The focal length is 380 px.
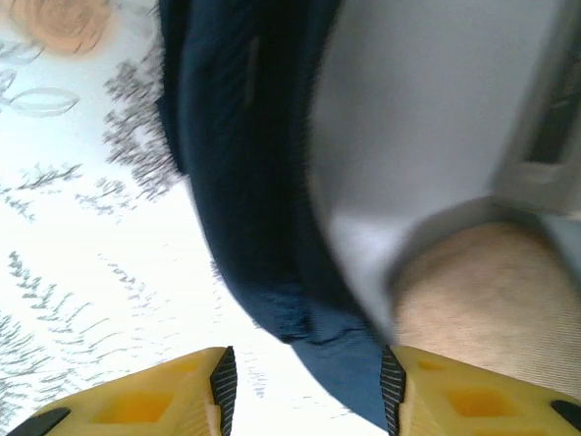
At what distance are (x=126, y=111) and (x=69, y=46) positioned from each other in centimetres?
2.7

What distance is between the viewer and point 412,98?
154 mm

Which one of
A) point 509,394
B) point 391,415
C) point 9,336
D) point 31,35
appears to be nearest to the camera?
point 509,394

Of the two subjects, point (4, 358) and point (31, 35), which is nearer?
point (31, 35)

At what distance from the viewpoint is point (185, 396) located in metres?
0.067

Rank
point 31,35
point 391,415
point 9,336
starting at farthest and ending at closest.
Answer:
1. point 9,336
2. point 31,35
3. point 391,415

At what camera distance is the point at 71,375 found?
15.8cm

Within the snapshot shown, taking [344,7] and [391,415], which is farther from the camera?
[344,7]

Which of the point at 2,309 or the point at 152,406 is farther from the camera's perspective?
the point at 2,309

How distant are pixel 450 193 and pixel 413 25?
0.230 feet

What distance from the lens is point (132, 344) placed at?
0.521 feet

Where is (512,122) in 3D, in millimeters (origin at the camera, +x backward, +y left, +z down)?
(-159, -94, -41)

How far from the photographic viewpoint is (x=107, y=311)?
154 mm

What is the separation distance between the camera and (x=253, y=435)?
0.178 m

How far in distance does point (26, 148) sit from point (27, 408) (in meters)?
0.106

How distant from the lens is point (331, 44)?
0.472 feet

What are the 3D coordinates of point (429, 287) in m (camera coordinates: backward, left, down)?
(-0.153, -0.056, 0.028)

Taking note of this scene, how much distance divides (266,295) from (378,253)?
0.054 meters

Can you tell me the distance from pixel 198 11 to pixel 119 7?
31 millimetres

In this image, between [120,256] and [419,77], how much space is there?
0.454ft

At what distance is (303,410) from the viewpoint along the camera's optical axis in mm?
179

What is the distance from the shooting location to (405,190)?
0.531 feet

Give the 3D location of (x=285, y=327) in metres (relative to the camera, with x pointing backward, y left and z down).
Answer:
(-0.148, 0.002, 0.043)
